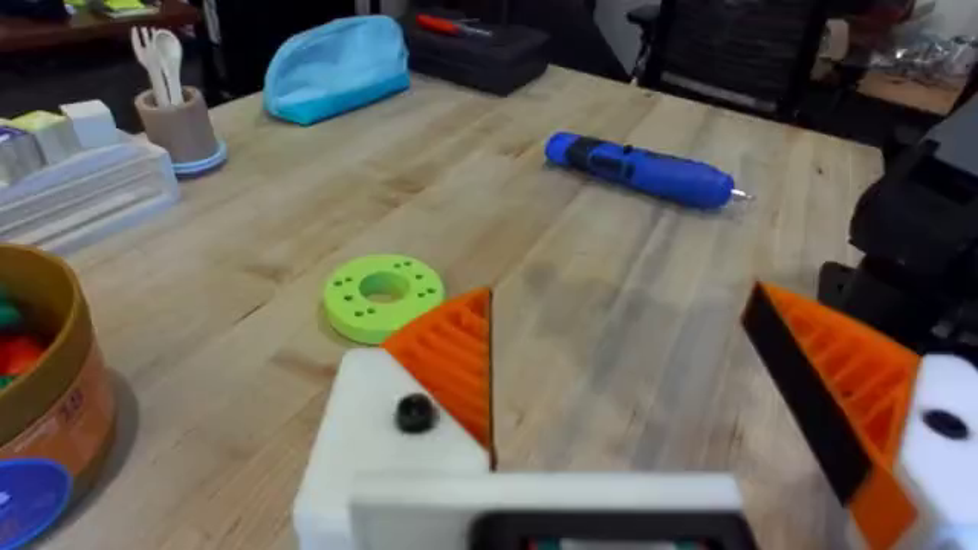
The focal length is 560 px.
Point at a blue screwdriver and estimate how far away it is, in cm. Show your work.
Pixel: (674, 177)
Edge pixels: (545, 149), (752, 197)
Size in pixels = √((752 − 545)² + (197 − 149)²) = 212 px
Real size ≈ 23.4 cm
Depth = focal length × real size / size in pixels = 560 × 23.4 / 212 = 61.8 cm
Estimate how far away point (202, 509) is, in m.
0.288
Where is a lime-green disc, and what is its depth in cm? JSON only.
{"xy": [382, 289], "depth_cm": 43.3}
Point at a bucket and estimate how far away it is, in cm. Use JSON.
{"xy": [55, 402], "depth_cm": 24.3}
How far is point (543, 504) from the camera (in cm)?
11.1
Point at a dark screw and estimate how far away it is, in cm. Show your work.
Pixel: (416, 417)
Edge pixels: (396, 413), (436, 413)
Size in pixels = 436 − 396 = 40 px
Real size ≈ 1.0 cm
Depth = focal length × real size / size in pixels = 560 × 1.0 / 40 = 14.0 cm
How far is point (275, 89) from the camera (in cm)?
63.9
